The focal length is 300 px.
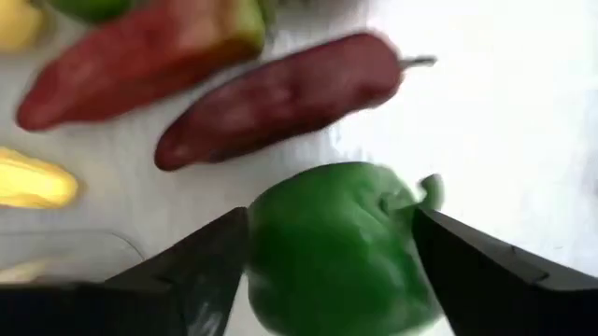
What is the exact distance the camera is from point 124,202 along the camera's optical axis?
181 mm

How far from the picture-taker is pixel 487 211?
184 mm

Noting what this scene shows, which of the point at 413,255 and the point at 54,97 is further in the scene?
the point at 54,97

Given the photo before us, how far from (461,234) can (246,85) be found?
105 millimetres

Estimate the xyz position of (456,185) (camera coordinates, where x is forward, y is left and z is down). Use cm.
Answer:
(18.2, -9.4, 0.8)

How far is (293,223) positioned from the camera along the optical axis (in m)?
0.108

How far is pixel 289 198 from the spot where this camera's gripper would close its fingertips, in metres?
0.018

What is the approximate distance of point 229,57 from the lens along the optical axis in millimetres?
150

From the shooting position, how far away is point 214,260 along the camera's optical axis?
76 mm

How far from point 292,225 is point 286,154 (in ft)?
0.254

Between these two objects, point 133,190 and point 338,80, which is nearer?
point 338,80

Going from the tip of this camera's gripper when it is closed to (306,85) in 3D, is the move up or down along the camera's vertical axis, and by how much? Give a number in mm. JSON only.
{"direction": "up", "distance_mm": 58}

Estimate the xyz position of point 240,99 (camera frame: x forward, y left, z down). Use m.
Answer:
(0.138, 0.028, -0.033)

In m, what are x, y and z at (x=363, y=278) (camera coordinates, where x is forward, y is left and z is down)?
(0.100, -0.020, 0.036)

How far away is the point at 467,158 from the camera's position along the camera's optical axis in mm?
180

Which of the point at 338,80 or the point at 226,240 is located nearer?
the point at 226,240

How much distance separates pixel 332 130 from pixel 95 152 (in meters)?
0.140

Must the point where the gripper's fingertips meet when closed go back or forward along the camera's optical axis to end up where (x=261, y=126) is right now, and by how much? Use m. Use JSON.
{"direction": "forward", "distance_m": 0.033}

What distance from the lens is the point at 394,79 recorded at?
14.2 cm

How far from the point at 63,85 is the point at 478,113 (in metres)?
0.218

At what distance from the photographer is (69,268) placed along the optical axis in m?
0.185

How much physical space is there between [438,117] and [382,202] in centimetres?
9.4

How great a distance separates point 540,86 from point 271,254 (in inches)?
7.23

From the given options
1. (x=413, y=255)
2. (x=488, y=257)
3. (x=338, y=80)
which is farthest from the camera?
(x=338, y=80)

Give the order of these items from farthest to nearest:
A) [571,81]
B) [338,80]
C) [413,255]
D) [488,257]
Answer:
1. [571,81]
2. [338,80]
3. [413,255]
4. [488,257]

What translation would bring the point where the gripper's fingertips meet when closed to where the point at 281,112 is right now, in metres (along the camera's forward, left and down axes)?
(0.031, 0.020, -0.046)

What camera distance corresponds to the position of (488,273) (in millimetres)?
69
